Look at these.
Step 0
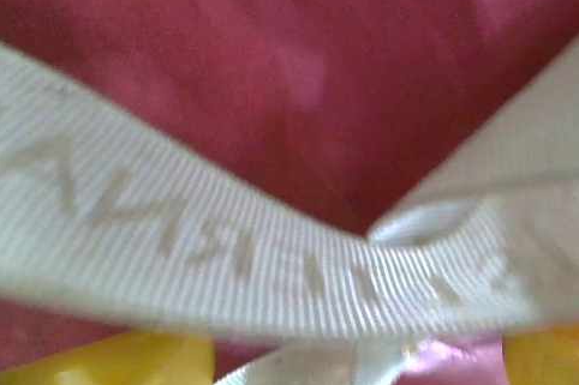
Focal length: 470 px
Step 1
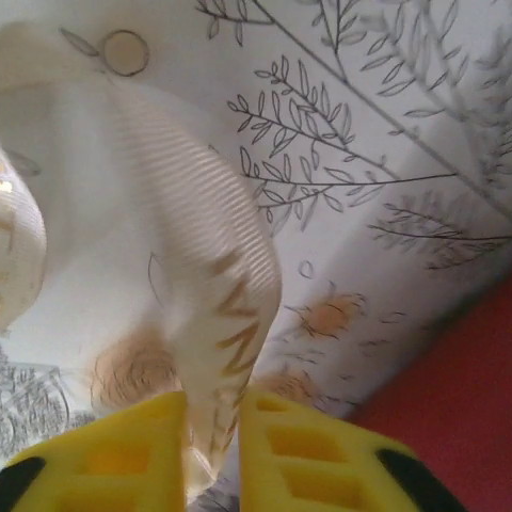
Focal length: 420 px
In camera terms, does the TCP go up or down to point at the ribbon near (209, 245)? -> Up
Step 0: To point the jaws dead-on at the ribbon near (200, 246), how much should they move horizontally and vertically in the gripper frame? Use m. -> 0.028 metres to the left and 0.021 metres up
